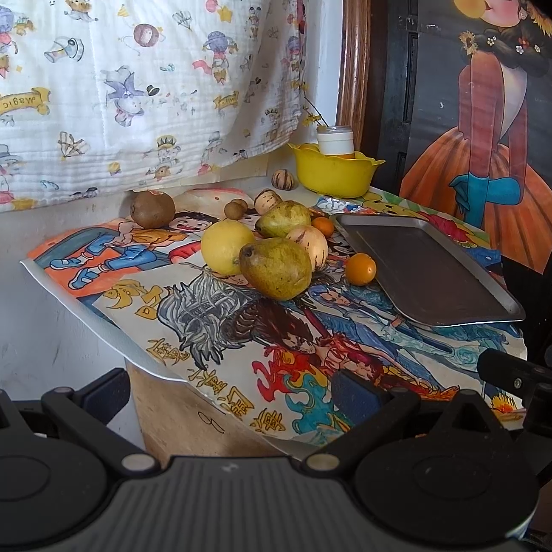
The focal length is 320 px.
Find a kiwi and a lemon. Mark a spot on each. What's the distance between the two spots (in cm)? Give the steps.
Kiwi: at (153, 208), depth ≈ 39.4 cm
Lemon: at (227, 246), depth ≈ 29.0 cm
Offset in the image plane ≈ 12.0 cm
Depth offset = 39.4 - 29.0 = 10.4 cm
Straight-line distance = √(offset in the image plane² + depth offset²) = √(12.0² + 10.4²) = 15.9 cm
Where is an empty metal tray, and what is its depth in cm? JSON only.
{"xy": [428, 272], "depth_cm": 35.5}
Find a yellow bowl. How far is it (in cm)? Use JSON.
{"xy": [332, 172], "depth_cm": 59.0}
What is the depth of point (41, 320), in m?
0.37
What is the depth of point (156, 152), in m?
0.36
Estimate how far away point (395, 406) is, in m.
0.08
